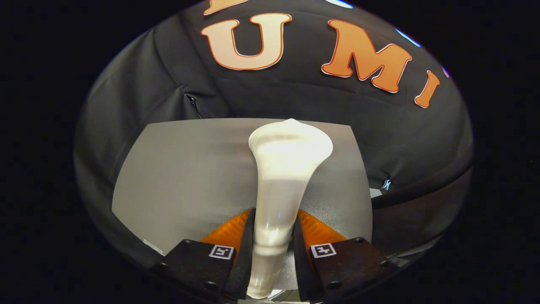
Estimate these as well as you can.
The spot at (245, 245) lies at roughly 3.0 inches from the camera.
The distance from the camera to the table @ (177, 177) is 7.7 inches.
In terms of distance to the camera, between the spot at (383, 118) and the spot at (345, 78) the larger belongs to the spot at (383, 118).
